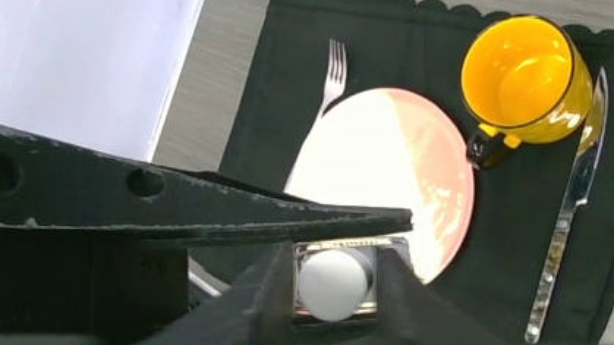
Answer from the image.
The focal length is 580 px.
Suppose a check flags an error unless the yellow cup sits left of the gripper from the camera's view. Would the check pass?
No
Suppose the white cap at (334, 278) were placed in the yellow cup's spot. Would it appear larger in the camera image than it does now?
No
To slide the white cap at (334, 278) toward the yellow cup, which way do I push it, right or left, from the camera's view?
Right
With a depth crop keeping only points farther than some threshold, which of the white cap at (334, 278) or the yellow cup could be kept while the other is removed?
The yellow cup
